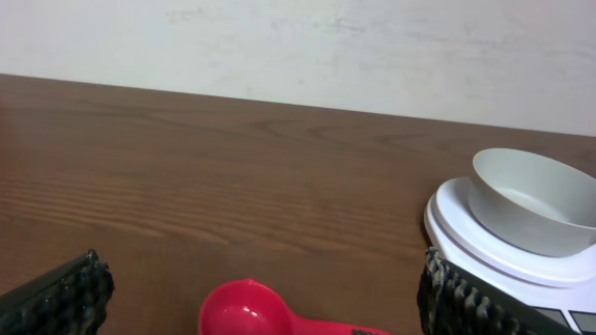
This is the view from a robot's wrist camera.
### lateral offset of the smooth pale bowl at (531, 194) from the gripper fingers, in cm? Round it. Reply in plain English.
In the left-right direction, the smooth pale bowl at (531, 194) is displaced from the claw by 27 cm right.

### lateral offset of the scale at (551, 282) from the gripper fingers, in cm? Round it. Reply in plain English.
In the left-right direction, the scale at (551, 282) is displaced from the claw by 23 cm right.

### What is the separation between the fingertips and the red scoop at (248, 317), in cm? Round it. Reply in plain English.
Distance from the claw tips to the red scoop at (248, 317) is estimated at 17 cm.

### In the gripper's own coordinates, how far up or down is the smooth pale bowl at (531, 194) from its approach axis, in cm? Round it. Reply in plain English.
For the arm to point straight at the smooth pale bowl at (531, 194), its up/down shift in gripper coordinates is 11 cm down.

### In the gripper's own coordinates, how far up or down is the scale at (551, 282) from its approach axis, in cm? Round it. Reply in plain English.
Aligning the fingers with the scale at (551, 282), as seen in the wrist camera, takes a vertical move of 14 cm down.

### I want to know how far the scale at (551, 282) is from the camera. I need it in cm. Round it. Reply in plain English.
The camera depth at the scale at (551, 282) is 27 cm.

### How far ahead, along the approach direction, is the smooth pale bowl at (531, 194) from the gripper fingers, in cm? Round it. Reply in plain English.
The remaining forward travel before the fingers are even with the smooth pale bowl at (531, 194) is 22 cm.

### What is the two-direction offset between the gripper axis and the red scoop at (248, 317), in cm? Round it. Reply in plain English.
To line the gripper up with the red scoop at (248, 317) in its own frame, it should move 1 cm left and 14 cm down.

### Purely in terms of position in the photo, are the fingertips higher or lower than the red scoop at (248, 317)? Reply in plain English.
The fingertips are higher in the photo.

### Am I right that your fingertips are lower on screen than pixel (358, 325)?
No.

